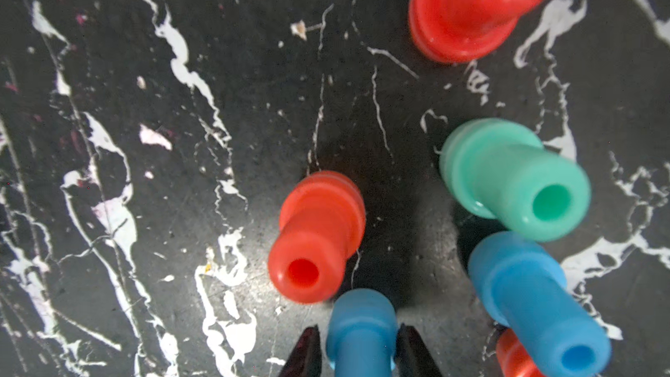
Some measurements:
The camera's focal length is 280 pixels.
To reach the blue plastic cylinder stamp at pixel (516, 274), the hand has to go right.
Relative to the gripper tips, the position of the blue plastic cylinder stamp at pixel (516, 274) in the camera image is higher.
